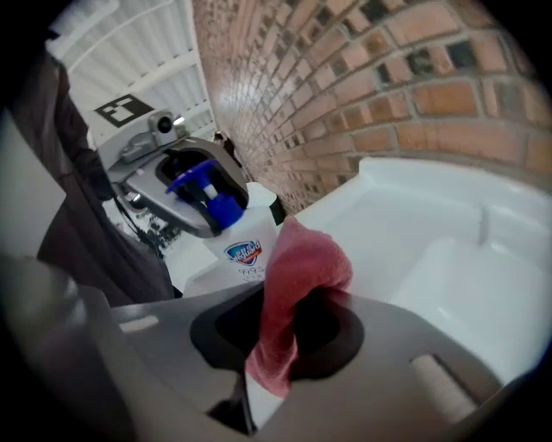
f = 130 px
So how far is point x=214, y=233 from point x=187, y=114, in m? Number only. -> 4.257
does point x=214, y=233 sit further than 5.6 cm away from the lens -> yep
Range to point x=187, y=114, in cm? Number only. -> 243.5
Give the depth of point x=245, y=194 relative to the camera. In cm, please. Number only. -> 11.3
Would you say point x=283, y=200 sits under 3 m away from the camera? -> yep
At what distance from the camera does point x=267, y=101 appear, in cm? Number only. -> 49.9
